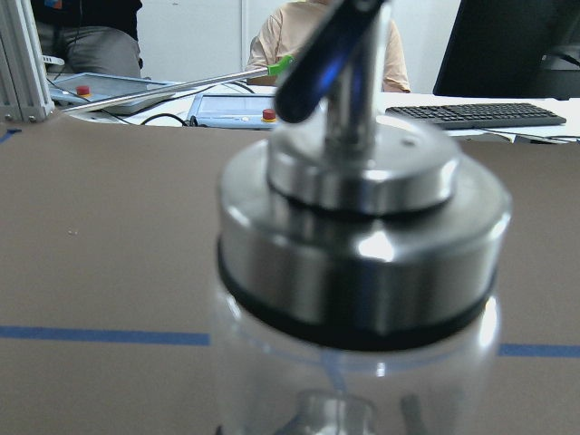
Operator: Please report the distance between the lens and the point at [439, 242]. Answer in centimetres. Tell me briefly.
Robot: About 27.7 centimetres from the camera.
Operator: Please report the distance between the lens and the point at [540, 410]. Answer in centimetres. Tell me briefly.
Robot: About 23.6 centimetres from the camera.
Operator: Please report the distance between the lens and the point at [460, 72]. Answer in centimetres. Tell me briefly.
Robot: About 68.5 centimetres from the camera.
